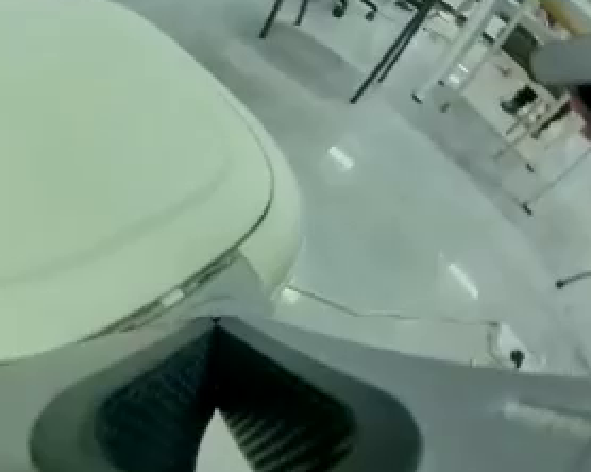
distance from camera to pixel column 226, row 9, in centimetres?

approx. 107.3 cm

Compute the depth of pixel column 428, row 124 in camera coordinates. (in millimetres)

approx. 1297 mm

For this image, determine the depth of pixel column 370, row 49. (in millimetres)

approx. 1473 mm

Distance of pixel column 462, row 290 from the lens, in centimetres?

approx. 90.2 cm

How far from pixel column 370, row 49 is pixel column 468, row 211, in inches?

approx. 36.7 in

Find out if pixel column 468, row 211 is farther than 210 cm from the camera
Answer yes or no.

no

